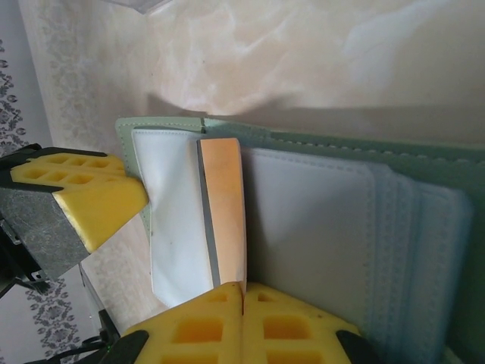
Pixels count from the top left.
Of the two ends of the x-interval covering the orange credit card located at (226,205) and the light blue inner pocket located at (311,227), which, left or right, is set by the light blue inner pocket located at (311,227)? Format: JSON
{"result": "right"}
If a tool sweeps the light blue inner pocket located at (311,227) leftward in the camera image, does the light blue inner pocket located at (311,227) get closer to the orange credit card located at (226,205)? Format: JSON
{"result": "yes"}
